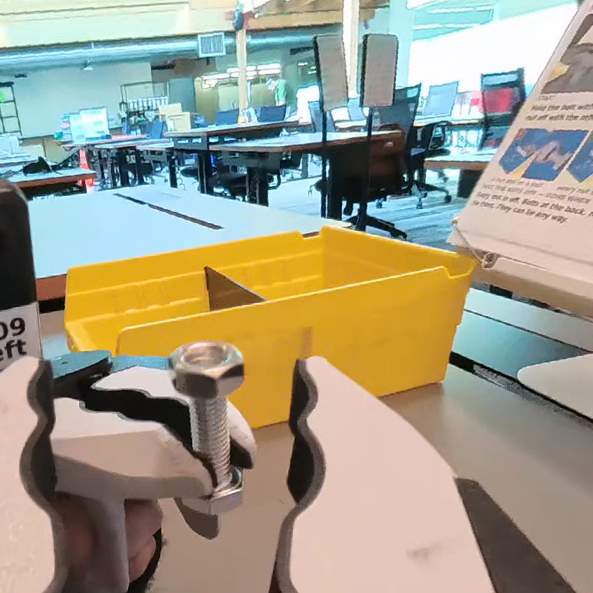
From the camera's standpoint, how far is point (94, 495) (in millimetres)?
141

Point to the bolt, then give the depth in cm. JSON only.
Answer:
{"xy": [209, 418], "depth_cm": 13.5}

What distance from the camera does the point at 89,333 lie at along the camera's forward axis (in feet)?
1.689

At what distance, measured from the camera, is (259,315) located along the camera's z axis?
1.256 feet

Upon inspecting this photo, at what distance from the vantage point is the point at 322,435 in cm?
10.1

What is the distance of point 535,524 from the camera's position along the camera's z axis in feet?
1.068

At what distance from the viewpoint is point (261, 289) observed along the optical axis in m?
0.607
